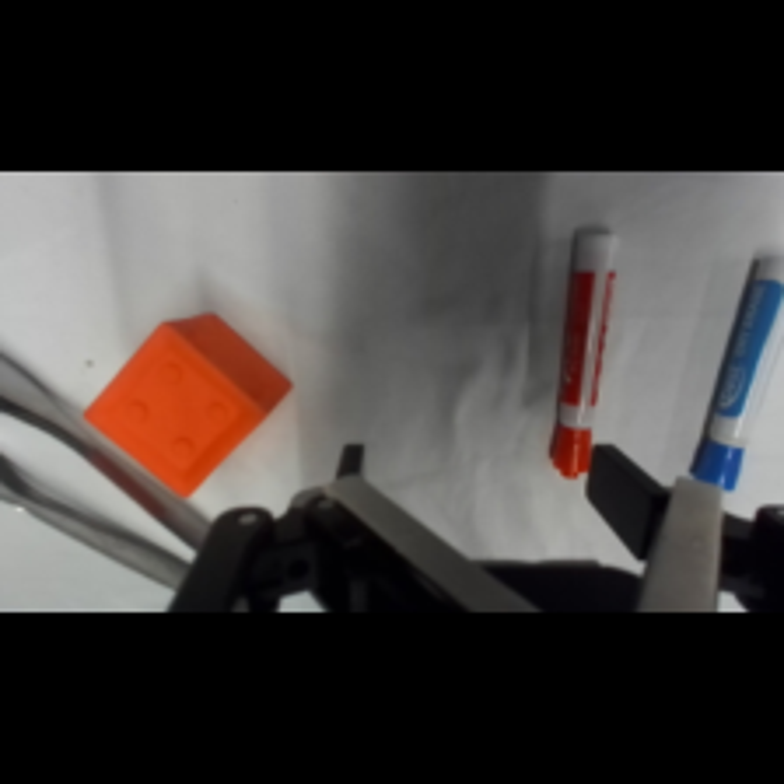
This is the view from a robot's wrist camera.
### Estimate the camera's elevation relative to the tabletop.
About 8.9 inches

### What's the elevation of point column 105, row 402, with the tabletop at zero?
About 2.0 inches

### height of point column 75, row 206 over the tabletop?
About 0.0 inches

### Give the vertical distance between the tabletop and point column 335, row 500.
About 5.2 inches

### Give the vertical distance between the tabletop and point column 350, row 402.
About 0.0 inches

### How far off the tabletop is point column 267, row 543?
About 5.5 inches

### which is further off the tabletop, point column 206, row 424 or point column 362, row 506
Point column 362, row 506

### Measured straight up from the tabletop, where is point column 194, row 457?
About 2.0 inches

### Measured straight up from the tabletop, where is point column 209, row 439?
About 2.0 inches

